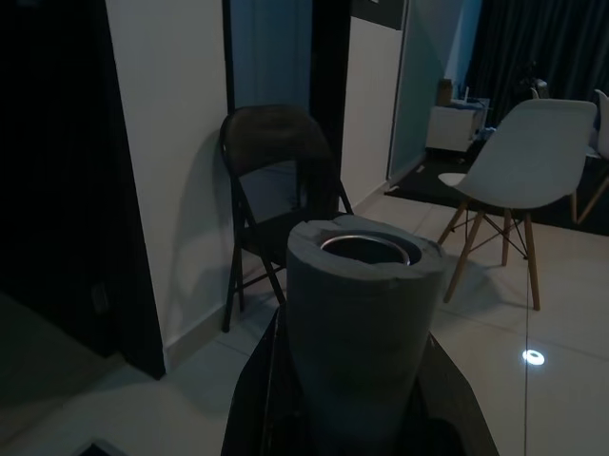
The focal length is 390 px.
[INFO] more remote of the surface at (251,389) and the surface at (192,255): The surface at (192,255)
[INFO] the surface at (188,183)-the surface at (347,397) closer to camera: The surface at (347,397)
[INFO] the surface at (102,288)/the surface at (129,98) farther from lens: The surface at (102,288)
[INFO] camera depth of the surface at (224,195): 1136 millimetres
